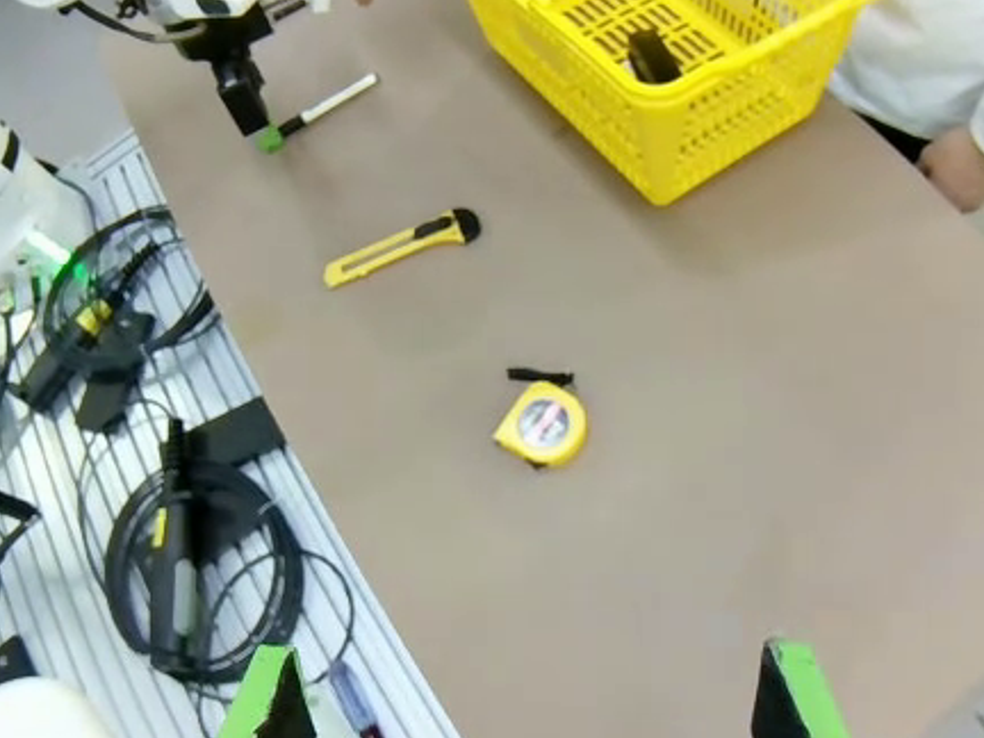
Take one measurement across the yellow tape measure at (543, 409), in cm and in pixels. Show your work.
Physical span ≈ 7.1 cm
Edge pixels: (536, 465), (548, 375)
Span in the image = √((548 - 536)² + (465 - 375)²) = 91 px
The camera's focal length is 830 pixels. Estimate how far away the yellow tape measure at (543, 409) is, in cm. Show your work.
Depth = focal length · physical span / span in the image = 830 · 7.1 / 91 = 64.8 cm
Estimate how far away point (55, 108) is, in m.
2.21
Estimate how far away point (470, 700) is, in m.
0.57
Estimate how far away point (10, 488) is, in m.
0.86
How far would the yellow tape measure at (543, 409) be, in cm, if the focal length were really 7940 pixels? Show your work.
Depth = focal length · physical span / span in the image = 7940 · 7.1 / 91 = 619.5 cm
